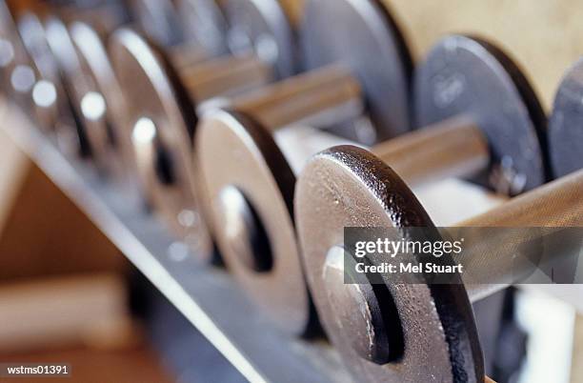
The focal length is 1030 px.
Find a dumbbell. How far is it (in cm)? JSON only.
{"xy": [101, 103], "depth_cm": 93.9}
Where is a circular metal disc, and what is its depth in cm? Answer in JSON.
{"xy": [160, 135], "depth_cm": 80.0}
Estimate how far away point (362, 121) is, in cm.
87.4
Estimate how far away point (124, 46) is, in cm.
81.0
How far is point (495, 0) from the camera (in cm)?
74.9
